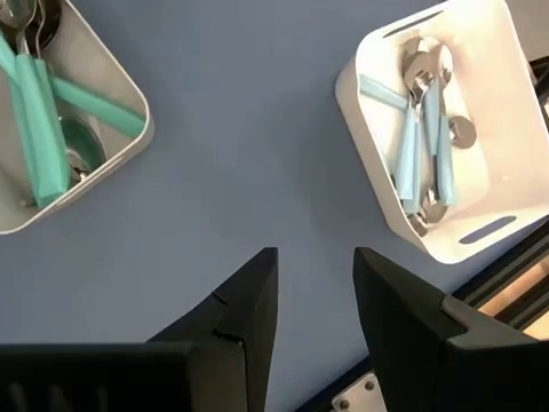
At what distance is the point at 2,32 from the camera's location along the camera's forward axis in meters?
0.294

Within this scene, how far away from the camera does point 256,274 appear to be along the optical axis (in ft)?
0.285

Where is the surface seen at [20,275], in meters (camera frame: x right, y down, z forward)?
(-0.220, 0.060, 0.328)

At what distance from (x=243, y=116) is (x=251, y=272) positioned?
27.6 cm

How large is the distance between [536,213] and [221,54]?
1.026ft

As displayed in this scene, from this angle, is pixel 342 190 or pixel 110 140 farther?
pixel 342 190

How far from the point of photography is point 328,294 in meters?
0.369

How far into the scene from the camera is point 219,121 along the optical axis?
0.342 metres

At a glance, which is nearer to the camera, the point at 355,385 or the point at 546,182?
the point at 546,182

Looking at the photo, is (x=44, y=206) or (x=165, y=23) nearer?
(x=44, y=206)

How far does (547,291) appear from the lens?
1.263ft

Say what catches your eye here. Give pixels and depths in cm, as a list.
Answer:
- pale-blue-handled spoons (445,164): 35.5 cm
- white tray (499,206): 35.5 cm

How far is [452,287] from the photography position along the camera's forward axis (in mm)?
387

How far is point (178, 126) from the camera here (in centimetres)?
33.8

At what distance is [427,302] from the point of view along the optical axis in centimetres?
6.9

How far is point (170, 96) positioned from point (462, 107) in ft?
0.935

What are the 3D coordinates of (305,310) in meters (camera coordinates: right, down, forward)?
(0.031, 0.103, 0.367)

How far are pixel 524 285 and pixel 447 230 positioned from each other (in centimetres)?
12.6
